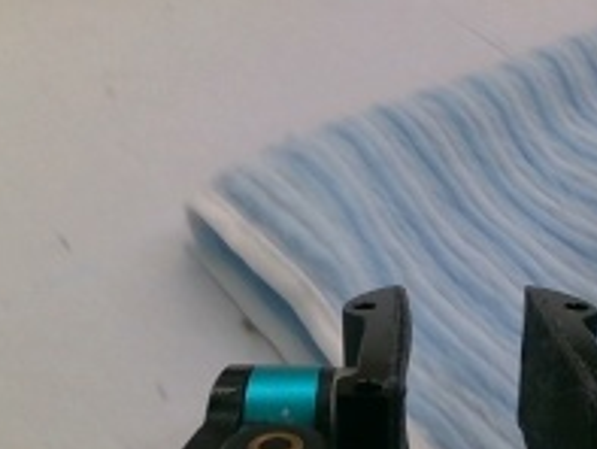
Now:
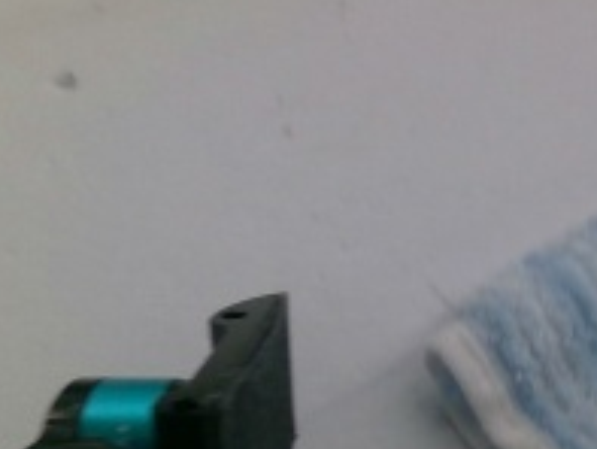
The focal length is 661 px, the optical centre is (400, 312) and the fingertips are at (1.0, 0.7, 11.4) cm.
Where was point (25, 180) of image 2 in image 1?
out of view
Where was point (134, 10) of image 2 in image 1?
out of view
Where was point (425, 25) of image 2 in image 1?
[231, 17]
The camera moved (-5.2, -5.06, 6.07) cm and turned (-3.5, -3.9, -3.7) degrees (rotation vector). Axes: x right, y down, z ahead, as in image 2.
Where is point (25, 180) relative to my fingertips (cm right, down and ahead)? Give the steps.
Match in image 1: out of view, so can't triangulate
Depth: about 14.8 cm
Right of the camera = (x - centre x) * depth / focal length = (25 - 400) * 14.8 / 661 = -8.4 cm
Down from the camera = (y - centre y) * depth / focal length = (180 - 312) * 14.8 / 661 = -3.0 cm
Offset = (right, down, depth) - fingertips = (-8.4, -3.0, 14.8) - (1.0, 0.7, 11.4) = (-9.4, -3.7, 3.4) cm
Would closing now pinch that exact spot? no
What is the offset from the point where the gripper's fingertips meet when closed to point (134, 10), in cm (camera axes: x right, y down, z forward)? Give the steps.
Match in image 1: out of view, so can't triangulate
Depth: about 19.0 cm
Right of the camera = (x - centre x) * depth / focal length = (134 - 400) * 19.0 / 661 = -7.6 cm
Down from the camera = (y - centre y) * depth / focal length = (10 - 312) * 19.0 / 661 = -8.7 cm
Offset = (right, down, depth) - fingertips = (-7.6, -8.7, 19.0) - (1.0, 0.7, 11.4) = (-8.6, -9.4, 7.6) cm
Would closing now pinch that exact spot? no
